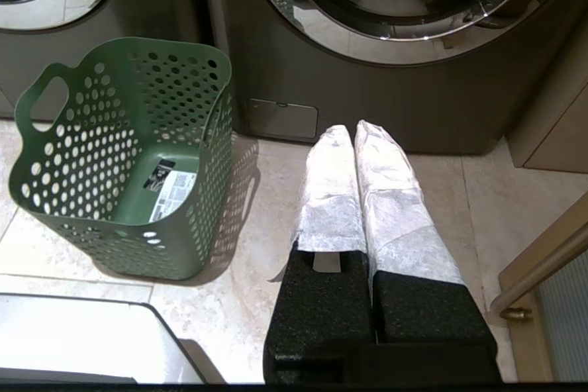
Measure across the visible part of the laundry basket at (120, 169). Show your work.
Actual size ≈ 43.1 cm
Endpoints: (111, 269), (132, 38)
Apparent size = √((132 - 111)² + (269 - 38)²) = 232 px
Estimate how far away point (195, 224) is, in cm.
68.7
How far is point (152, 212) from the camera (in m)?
0.93
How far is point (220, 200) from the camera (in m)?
0.89
